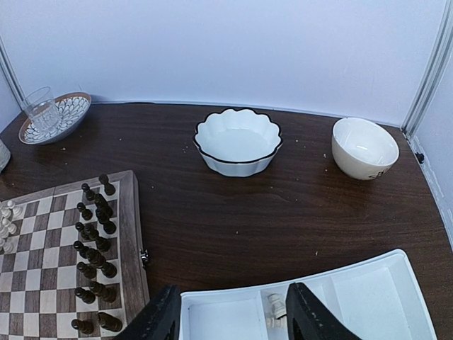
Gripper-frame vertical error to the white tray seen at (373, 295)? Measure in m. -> 0.15 meters down
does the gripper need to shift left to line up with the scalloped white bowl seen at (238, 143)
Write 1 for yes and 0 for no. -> 0
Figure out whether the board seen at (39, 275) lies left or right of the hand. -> left
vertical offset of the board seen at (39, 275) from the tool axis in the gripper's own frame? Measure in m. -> 0.13 meters down
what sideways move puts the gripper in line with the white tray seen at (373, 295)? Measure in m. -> 0.17 meters to the right
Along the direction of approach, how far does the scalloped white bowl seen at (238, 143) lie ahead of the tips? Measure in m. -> 0.33 meters
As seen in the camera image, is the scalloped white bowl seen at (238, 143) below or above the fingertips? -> above
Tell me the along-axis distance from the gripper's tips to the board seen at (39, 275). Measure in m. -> 0.08 meters
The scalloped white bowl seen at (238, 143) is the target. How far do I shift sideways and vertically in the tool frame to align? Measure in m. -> 0.01 meters to the right; 0.04 meters down
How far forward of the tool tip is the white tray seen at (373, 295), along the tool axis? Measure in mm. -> 86 millimeters
